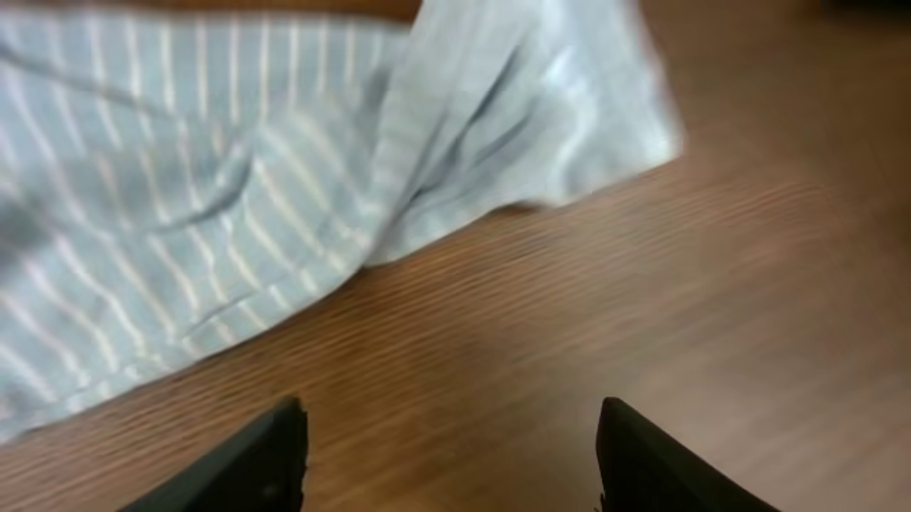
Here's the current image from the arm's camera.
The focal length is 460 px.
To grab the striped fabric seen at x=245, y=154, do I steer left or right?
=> Left.
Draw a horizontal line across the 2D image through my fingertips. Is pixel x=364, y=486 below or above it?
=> Below.
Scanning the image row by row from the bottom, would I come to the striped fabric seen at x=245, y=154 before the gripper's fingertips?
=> No.
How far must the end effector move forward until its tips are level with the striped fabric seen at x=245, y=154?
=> Approx. 3 inches.
